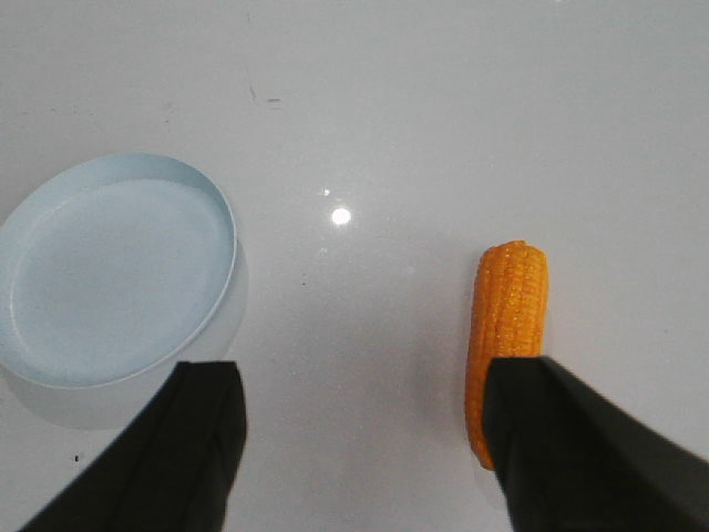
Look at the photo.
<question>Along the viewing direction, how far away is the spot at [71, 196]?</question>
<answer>Roughly 17.0in.</answer>
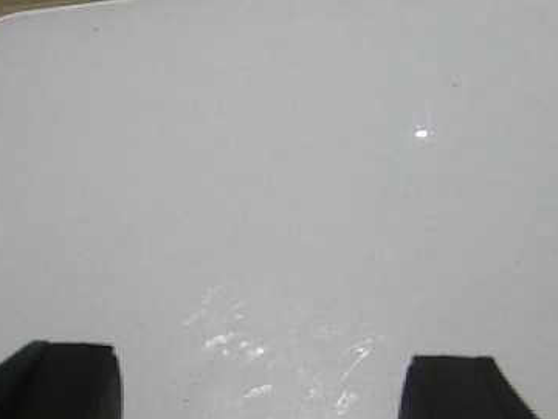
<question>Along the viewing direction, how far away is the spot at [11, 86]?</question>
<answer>Roughly 28.7in.</answer>
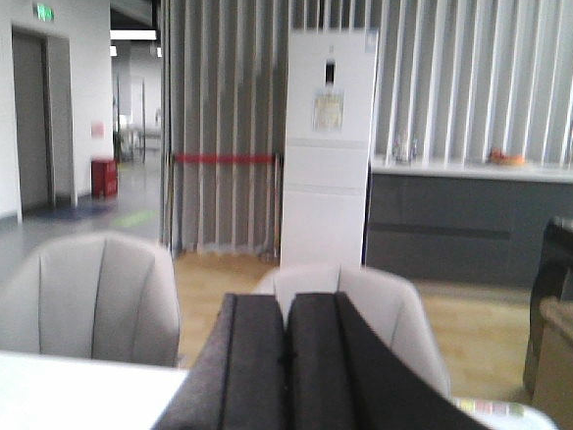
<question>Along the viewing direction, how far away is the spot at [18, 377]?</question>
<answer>Roughly 35.8in.</answer>
